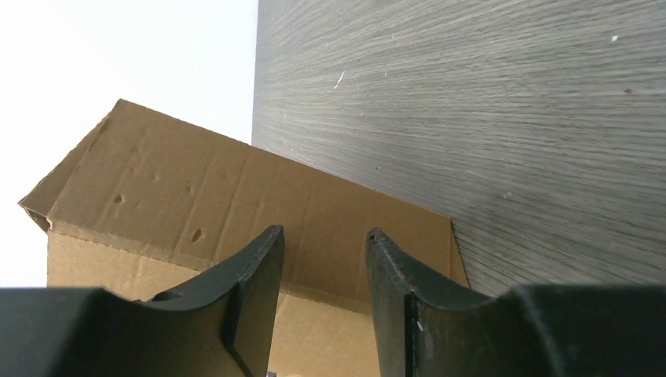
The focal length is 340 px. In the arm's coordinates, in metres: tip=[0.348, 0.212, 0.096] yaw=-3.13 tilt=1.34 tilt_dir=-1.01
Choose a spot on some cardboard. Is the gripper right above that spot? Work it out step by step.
Cardboard: at (162, 192)
Where the gripper would land: (465, 232)
Gap right in the image ~ -0.023 m
Gap up in the image ~ 0.017 m
Image right, in the arm's axes = (cos(yaw), sin(yaw)) = (cos(-3.13), sin(-3.13)) = (-1.000, -0.012)
Image up, in the arm's axes = (-sin(yaw), cos(yaw)) = (0.012, -1.000)
Move = gap right * image right + gap up * image up = -0.023 * (-1.000, -0.012) + 0.017 * (0.012, -1.000) = (0.023, -0.017) m
Goal = tip + move = (0.348, 0.212) + (0.023, -0.017) = (0.371, 0.195) m
Distance to move = sqrt(0.023**2 + (-0.017)**2) = 0.029 m
Lined up (within 0.02 m)? 0.029 >= 0.02, so no
